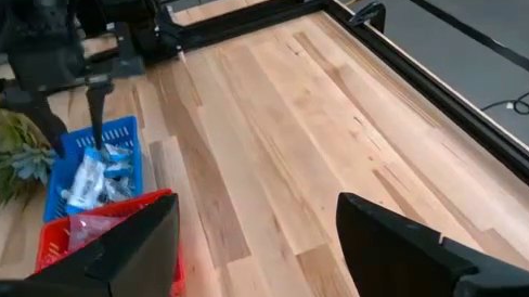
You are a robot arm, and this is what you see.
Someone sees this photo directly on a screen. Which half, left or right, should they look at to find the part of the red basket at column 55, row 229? left
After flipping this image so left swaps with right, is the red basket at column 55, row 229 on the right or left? right
